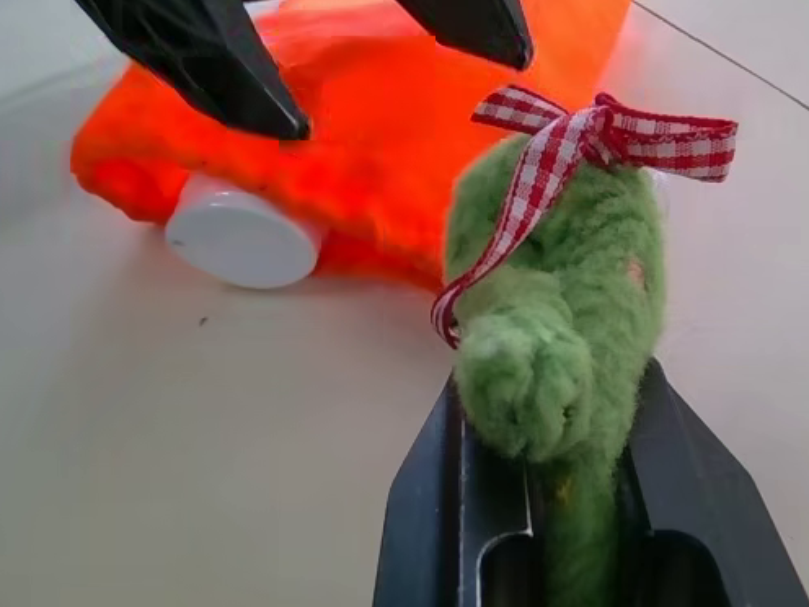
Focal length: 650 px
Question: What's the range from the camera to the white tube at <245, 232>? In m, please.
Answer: 0.177 metres

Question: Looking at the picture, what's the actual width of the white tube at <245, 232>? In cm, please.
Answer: 3.9 centimetres

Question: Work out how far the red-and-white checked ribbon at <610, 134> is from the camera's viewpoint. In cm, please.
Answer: 8.9 centimetres

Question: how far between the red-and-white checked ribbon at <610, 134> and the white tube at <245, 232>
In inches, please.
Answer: 4.8 inches

